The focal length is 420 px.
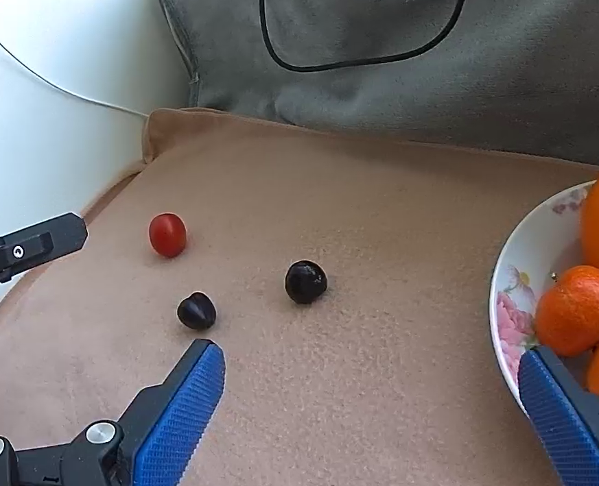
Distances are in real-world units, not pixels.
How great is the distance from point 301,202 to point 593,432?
266 mm

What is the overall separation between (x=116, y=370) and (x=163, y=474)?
0.678ft

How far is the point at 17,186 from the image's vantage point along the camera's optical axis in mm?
350

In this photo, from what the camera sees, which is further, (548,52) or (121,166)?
(121,166)

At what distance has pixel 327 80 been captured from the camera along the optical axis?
323 mm

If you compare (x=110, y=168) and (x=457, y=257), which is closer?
(x=457, y=257)

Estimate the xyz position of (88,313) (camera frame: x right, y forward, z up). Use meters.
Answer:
(-0.171, 0.306, -0.056)

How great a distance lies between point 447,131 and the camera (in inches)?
10.45

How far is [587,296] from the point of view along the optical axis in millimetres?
137

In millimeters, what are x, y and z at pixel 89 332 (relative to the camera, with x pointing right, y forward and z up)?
(-162, 289, -67)

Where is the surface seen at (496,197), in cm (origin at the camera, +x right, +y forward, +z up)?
(12.5, 24.9, 2.9)

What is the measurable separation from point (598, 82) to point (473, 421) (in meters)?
0.188

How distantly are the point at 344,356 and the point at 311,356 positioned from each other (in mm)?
18

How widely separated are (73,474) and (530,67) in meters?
0.255

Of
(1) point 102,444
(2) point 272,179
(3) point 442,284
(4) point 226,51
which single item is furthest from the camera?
(4) point 226,51

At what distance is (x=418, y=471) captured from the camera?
0.157 metres

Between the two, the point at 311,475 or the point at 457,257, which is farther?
the point at 457,257

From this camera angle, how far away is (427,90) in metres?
0.251

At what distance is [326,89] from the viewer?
1.086 feet

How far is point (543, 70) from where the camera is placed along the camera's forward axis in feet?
0.622

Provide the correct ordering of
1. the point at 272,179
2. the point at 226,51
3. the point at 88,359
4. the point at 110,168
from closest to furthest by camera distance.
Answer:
the point at 88,359, the point at 272,179, the point at 226,51, the point at 110,168

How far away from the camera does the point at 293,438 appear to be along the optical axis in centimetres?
18.8

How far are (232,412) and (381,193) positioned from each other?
0.573ft
